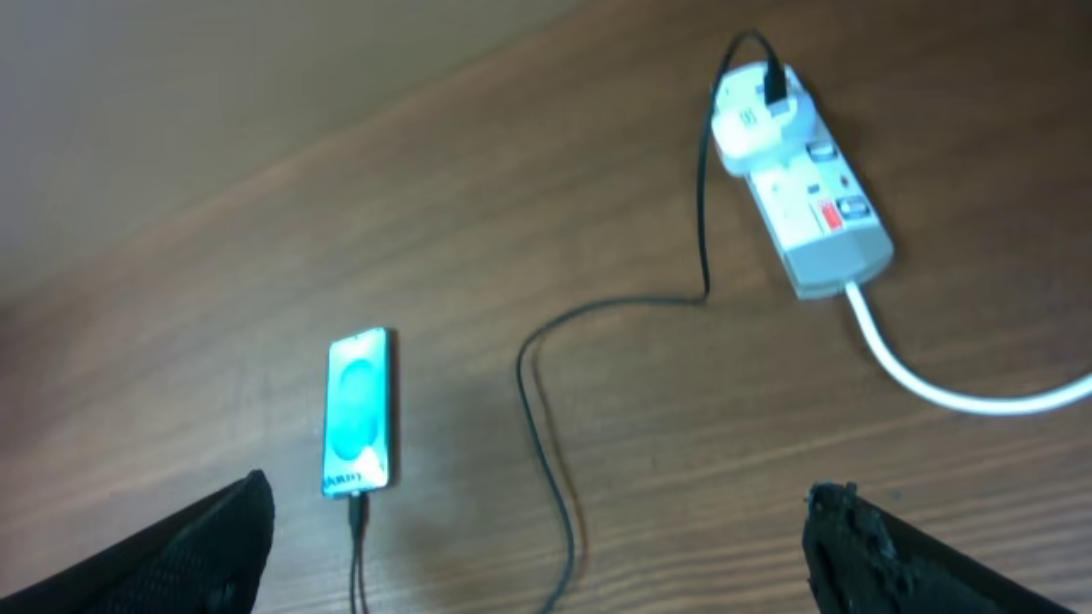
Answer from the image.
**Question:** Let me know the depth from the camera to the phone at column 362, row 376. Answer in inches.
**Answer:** ~19.7 inches.

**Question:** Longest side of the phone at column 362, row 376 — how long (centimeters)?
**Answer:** ~14.6 centimeters.

